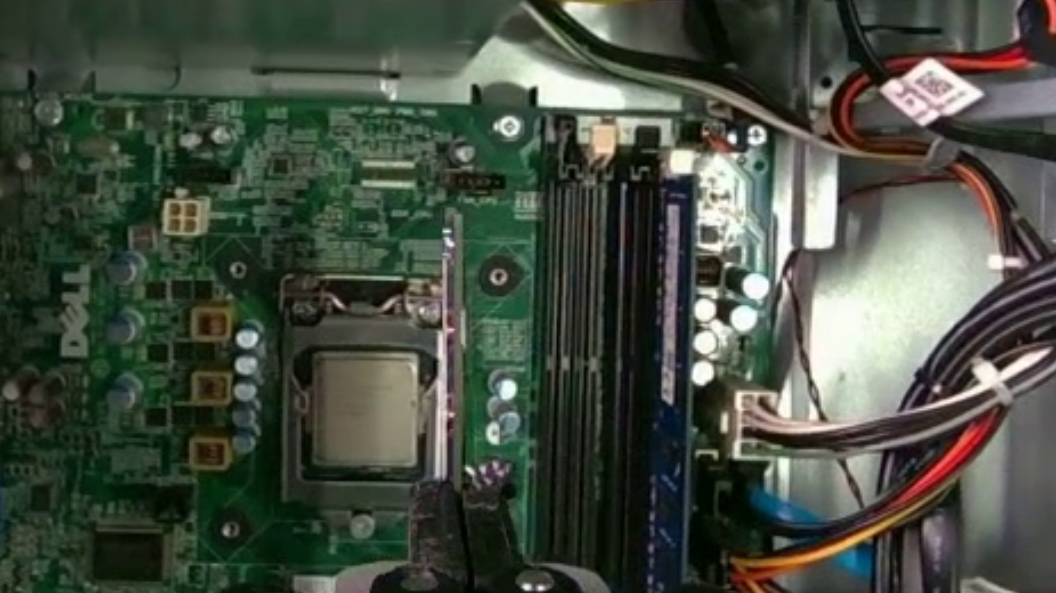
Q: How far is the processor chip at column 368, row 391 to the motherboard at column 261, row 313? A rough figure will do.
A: 4 cm.
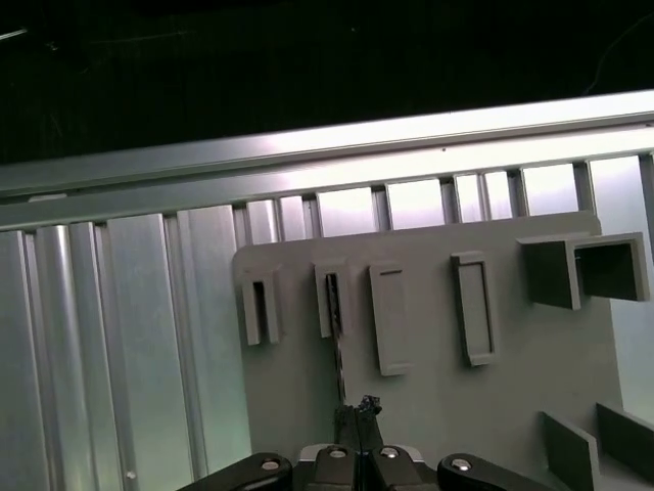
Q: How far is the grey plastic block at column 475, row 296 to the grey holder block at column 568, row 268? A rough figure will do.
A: 5 cm.
